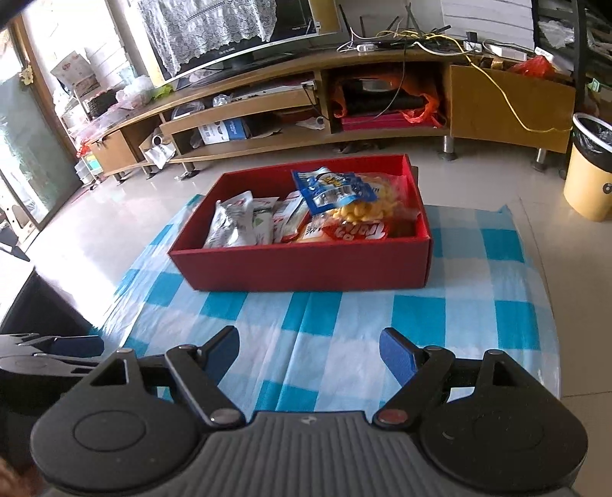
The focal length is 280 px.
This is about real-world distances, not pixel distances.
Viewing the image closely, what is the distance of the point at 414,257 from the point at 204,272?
0.230 metres

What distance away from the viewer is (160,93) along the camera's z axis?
1244mm

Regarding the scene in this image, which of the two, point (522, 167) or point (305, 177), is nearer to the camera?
point (305, 177)

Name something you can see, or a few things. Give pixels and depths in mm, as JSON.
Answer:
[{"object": "cloth", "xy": [344, 337], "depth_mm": 271}, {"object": "red-lettered packet", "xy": [355, 231], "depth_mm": 310}]

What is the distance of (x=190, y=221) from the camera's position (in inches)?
13.56

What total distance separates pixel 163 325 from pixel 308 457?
0.339 m

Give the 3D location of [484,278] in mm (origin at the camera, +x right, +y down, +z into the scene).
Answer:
(194, 13, 272)

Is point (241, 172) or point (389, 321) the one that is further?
point (241, 172)

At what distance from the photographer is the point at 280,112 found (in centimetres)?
103.8

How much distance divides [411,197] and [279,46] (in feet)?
3.625

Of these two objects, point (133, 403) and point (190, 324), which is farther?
point (190, 324)

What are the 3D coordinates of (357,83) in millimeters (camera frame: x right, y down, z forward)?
(163, -607, 798)

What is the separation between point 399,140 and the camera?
1.014m

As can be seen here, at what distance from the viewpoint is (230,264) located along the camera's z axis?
11.79 inches

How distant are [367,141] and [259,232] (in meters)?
0.866

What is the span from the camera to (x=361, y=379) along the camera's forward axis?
0.240 m

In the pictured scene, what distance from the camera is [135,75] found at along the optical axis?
3.756ft

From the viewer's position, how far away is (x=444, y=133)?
776 mm
